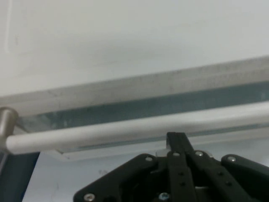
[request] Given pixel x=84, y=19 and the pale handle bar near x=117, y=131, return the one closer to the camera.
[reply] the pale handle bar near x=117, y=131
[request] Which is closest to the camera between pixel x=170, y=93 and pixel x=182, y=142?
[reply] pixel x=182, y=142
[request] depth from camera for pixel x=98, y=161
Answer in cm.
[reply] 53.6 cm
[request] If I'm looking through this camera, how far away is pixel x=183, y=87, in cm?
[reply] 27.9 cm
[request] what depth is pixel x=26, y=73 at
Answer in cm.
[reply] 27.8 cm
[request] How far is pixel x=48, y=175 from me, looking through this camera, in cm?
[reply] 53.8 cm
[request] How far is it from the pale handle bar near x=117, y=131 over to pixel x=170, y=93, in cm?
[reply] 7.8 cm
